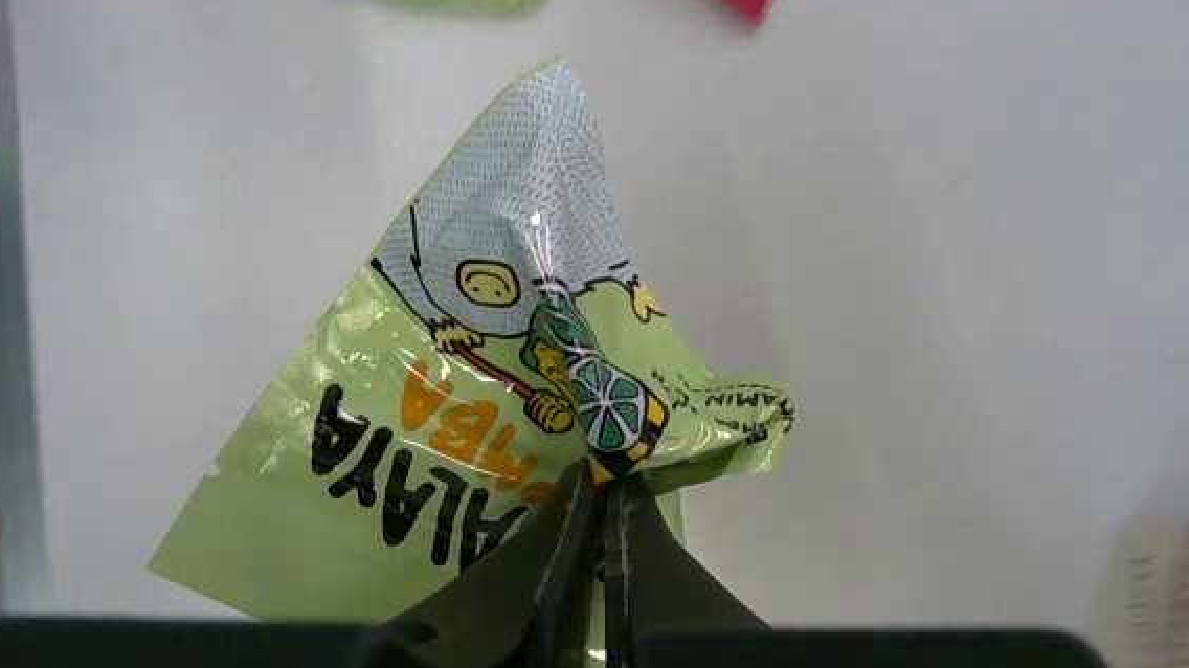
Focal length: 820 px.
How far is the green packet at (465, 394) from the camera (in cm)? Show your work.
Actual size ~ 10.0 cm
Endpoints: (182, 585), (639, 277)
Apparent size = sqrt((639 - 182)**2 + (585 - 277)**2) = 551 px
Depth = focal length * actual size / apparent size = 820 * 10.0 / 551 = 14.9 cm
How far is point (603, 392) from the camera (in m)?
0.134
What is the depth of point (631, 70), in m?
0.397
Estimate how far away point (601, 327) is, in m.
0.140
